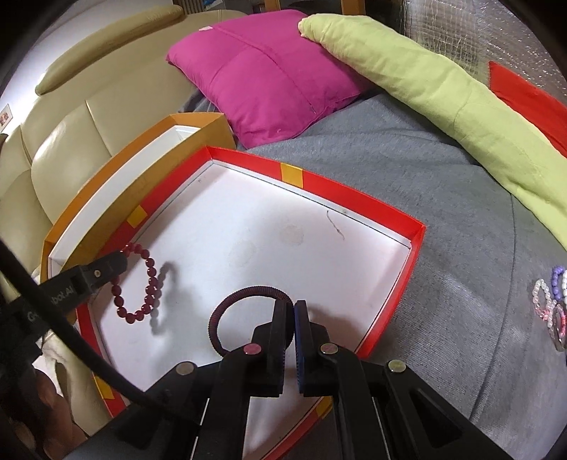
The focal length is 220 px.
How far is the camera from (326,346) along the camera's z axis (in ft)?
0.24

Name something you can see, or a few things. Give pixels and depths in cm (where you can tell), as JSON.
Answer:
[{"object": "dark coiled hair tie", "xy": [248, 295]}, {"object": "grey blanket", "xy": [443, 198], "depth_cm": 18.9}]

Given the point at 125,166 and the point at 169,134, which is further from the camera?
the point at 169,134

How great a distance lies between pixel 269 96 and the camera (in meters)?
0.25

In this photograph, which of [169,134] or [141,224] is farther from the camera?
[169,134]

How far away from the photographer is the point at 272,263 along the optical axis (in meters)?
0.17

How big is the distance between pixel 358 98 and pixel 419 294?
1.139ft

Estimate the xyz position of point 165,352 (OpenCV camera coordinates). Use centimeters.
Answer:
(-9.8, 8.3, 14.1)

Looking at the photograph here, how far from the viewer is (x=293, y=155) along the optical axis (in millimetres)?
246

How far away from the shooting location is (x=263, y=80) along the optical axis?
24.8 centimetres

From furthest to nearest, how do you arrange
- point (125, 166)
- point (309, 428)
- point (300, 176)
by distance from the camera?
point (125, 166) > point (300, 176) > point (309, 428)

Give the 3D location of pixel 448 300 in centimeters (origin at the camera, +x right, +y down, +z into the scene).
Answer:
(12.7, 4.0, 13.4)

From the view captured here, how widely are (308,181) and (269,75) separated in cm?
21.5

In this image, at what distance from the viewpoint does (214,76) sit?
0.25 meters

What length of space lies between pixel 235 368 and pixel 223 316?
94 mm

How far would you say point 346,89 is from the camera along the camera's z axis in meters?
0.28

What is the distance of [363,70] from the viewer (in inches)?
9.05

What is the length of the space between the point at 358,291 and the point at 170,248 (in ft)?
0.58
